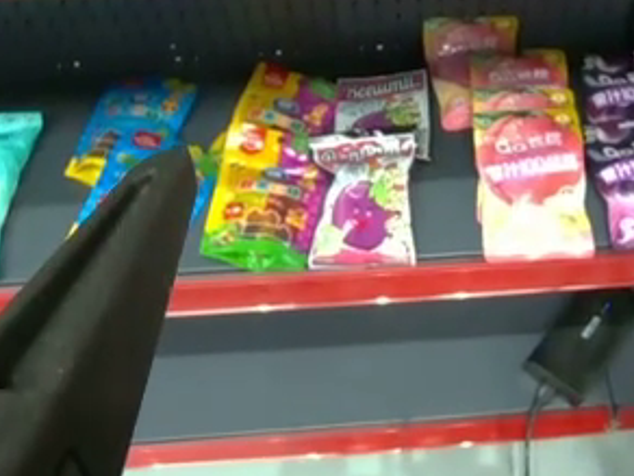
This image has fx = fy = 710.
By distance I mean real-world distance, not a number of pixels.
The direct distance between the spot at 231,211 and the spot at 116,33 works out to 28.7 centimeters.
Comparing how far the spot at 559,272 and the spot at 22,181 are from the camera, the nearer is the spot at 559,272.
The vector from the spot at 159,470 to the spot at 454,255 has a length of 65.7 centimeters.
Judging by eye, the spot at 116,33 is 85.9 centimeters from the camera.
